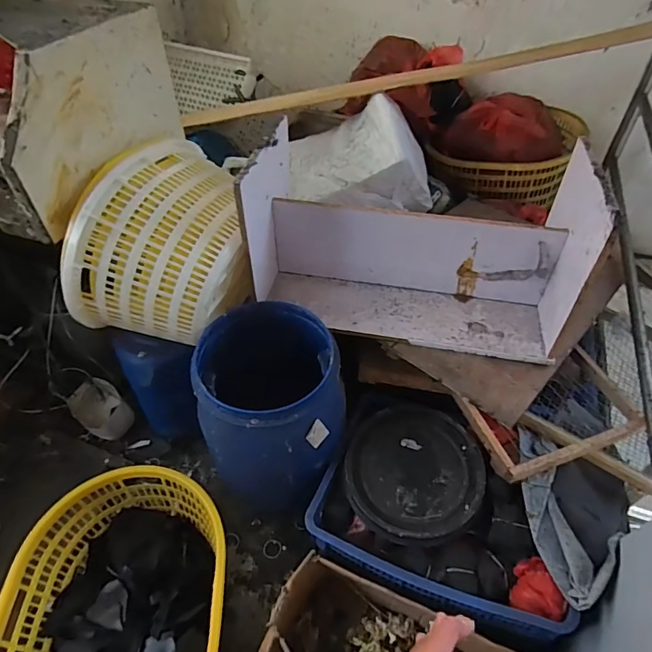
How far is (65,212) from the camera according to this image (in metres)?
1.033

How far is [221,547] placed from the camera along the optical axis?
104.0cm

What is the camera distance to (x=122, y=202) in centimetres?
102.5

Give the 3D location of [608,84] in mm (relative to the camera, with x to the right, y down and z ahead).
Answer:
(1082, -925, 1740)

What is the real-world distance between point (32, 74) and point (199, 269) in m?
0.483

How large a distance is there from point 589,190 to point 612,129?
41.21 inches

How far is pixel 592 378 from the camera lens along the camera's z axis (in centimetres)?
125.2

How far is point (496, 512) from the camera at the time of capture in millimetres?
1059

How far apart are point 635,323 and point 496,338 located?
1.380ft

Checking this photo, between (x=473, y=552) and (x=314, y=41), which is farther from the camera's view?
(x=314, y=41)

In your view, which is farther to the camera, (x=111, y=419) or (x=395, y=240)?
(x=111, y=419)

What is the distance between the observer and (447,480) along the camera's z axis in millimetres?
1105

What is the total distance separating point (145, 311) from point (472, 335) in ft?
2.730

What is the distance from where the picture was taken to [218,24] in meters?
2.131

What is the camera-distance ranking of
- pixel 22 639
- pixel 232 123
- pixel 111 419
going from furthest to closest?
1. pixel 232 123
2. pixel 111 419
3. pixel 22 639

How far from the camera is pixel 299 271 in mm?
1365

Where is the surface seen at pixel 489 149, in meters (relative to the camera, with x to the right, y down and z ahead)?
(0.623, -0.671, 1.729)

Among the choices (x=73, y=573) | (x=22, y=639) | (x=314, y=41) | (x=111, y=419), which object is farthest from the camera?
(x=314, y=41)

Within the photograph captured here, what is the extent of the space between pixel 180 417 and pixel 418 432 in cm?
73.6

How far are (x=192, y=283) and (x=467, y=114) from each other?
1.313 m

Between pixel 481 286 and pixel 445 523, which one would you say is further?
pixel 481 286

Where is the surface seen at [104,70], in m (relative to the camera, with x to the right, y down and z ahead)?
(-0.508, -0.586, 1.042)

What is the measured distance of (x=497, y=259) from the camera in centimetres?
121.1
